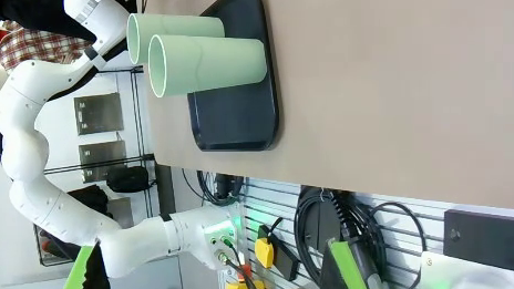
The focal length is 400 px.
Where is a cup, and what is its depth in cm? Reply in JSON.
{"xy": [185, 65], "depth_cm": 51.3}
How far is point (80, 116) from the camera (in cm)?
434.2
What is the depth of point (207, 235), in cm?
104.7
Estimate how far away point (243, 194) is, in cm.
103.5
